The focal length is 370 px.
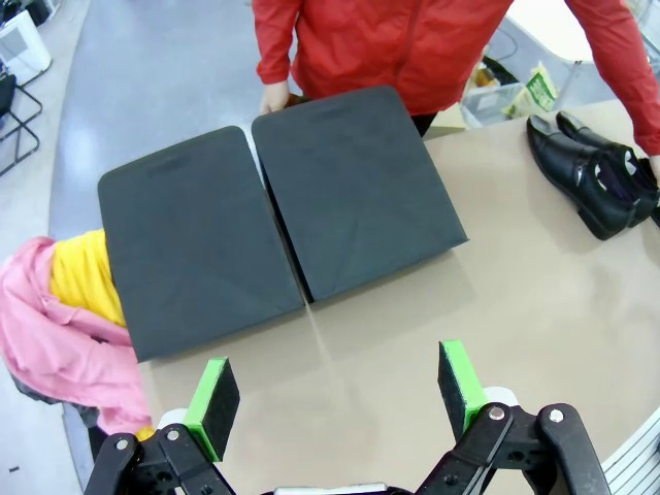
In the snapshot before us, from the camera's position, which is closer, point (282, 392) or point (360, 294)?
point (282, 392)

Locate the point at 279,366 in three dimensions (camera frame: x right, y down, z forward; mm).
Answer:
(-66, 142, 456)

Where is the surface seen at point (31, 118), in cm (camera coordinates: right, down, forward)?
(-224.0, -101.4, 199.6)

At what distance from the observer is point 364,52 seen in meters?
0.584

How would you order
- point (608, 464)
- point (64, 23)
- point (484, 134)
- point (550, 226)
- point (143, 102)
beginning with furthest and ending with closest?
point (64, 23) → point (143, 102) → point (484, 134) → point (550, 226) → point (608, 464)

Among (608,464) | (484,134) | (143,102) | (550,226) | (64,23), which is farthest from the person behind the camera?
(64,23)

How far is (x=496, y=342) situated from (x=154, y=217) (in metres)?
0.477

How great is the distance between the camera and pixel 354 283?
0.439 meters

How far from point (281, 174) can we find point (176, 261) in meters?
0.166

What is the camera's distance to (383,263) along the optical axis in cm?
44.8

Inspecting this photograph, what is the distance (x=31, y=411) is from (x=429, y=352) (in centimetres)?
177.1

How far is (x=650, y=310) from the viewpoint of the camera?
47.9 cm

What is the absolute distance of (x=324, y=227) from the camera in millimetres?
450

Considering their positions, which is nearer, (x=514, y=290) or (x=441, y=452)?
(x=441, y=452)

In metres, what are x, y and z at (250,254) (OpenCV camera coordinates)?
(-0.097, 0.000, 0.434)

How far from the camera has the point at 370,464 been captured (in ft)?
1.326

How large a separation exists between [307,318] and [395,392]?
5.83 inches

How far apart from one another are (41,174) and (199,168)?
83.89 inches

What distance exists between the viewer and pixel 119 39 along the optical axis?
2.440 metres

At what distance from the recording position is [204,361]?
45.6 centimetres

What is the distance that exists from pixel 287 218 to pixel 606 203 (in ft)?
1.641

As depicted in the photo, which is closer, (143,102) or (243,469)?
(243,469)

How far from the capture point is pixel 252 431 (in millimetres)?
420
